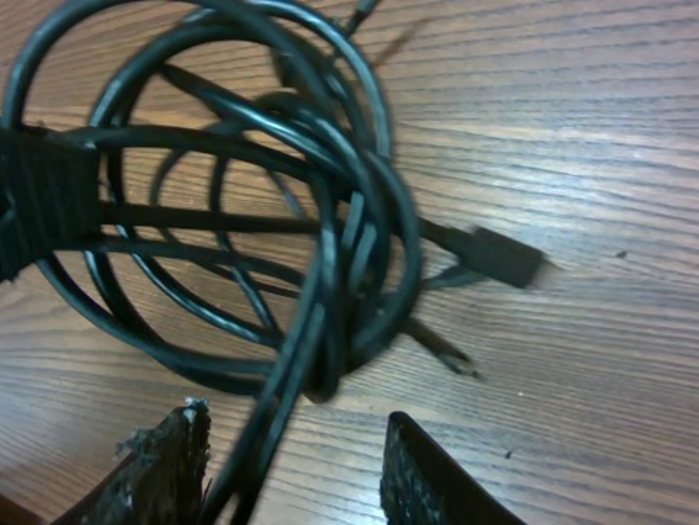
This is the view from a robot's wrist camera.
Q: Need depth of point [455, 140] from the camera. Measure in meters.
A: Roughly 0.276 meters.
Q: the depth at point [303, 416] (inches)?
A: It's about 11.9 inches away.
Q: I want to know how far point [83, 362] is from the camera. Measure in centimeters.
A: Its depth is about 36.2 centimeters.
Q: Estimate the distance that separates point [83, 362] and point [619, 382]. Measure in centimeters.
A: roughly 36.7 centimeters
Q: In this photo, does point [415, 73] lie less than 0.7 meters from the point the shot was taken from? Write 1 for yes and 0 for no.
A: 1
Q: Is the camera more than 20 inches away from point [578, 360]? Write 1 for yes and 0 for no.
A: 0
